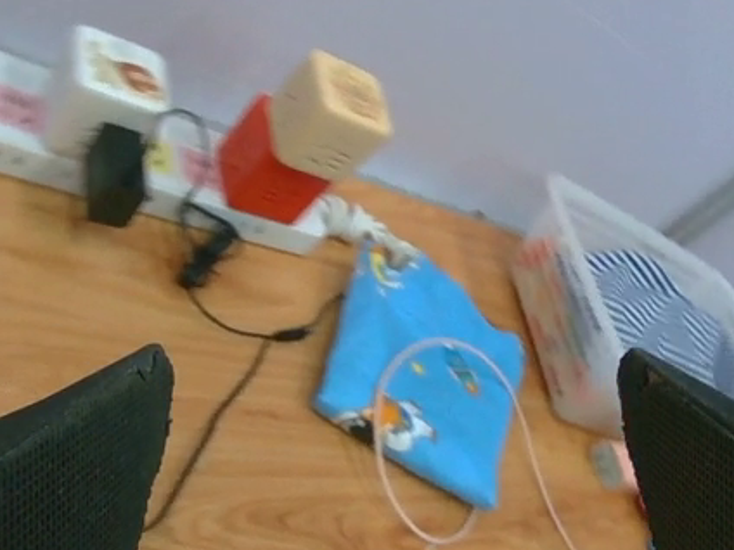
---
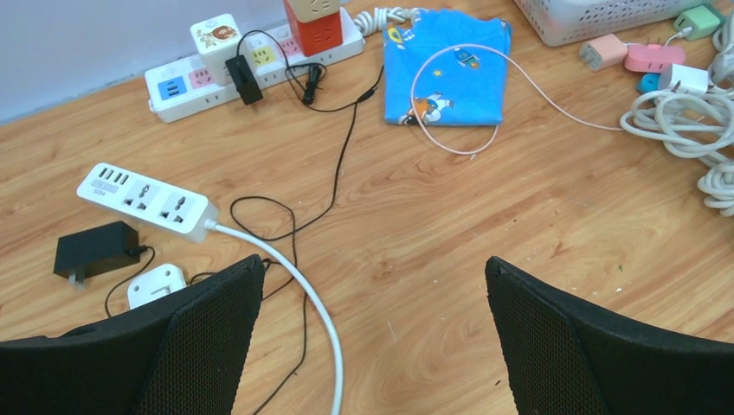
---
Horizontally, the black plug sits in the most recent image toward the left.
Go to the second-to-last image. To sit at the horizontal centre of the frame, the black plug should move right.
